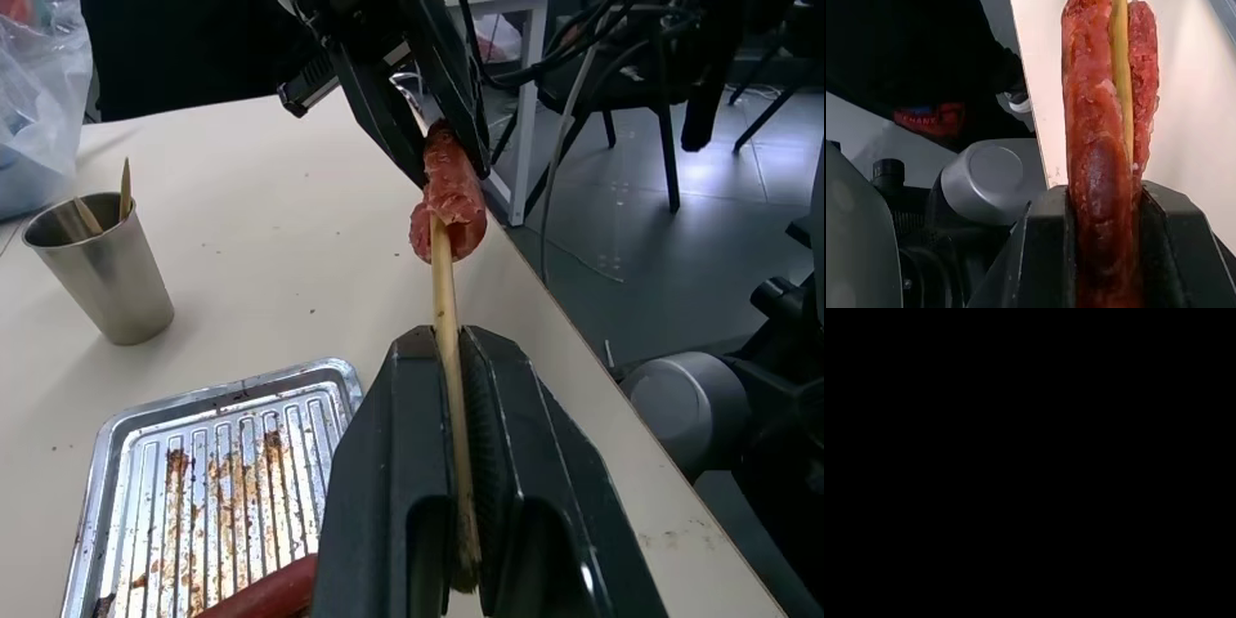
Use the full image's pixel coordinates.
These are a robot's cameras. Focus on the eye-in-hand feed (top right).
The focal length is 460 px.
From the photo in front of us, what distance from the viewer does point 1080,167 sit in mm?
86

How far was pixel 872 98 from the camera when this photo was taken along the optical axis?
0.78 meters

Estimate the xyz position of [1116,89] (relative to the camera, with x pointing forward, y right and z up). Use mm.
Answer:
(95, 18, 13)

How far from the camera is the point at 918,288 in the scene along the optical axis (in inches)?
13.54

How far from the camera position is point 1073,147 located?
0.09 meters

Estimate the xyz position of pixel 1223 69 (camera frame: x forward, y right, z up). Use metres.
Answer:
(0.248, 0.108, 0.047)

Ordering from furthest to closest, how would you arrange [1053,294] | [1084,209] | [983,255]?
[983,255]
[1084,209]
[1053,294]

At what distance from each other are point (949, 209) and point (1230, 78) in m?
0.30

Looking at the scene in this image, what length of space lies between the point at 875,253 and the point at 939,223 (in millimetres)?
182

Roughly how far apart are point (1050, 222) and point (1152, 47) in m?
0.05

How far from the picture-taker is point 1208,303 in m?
0.06

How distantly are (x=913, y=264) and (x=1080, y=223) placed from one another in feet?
0.97

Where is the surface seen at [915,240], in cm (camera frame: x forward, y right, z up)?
(39.8, -9.5, -7.2)

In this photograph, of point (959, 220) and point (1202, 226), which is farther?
point (959, 220)

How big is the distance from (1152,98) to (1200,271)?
5.1cm

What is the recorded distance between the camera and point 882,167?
2.239 ft

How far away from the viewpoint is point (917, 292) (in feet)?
1.12

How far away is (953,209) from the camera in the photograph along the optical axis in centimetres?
46.3

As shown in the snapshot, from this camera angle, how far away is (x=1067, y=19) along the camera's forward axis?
10.1cm

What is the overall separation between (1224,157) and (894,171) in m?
0.54

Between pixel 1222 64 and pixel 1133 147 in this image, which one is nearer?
pixel 1133 147

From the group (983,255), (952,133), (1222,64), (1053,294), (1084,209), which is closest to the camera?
(1053,294)

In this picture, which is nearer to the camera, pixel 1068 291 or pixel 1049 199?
pixel 1068 291
